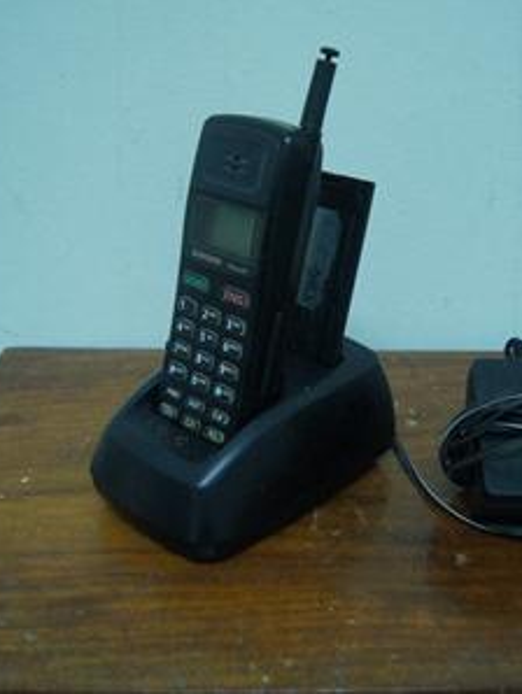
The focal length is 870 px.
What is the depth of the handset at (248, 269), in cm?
37.5
